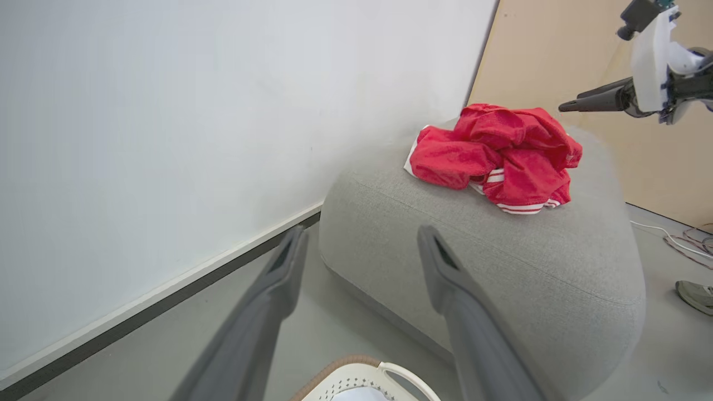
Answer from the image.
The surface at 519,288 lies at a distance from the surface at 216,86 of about 0.605 m.
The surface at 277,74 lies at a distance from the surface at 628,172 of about 1.639 m.
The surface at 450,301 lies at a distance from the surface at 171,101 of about 0.536 m.
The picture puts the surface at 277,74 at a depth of 0.575 m.
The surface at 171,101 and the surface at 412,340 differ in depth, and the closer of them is the surface at 171,101.
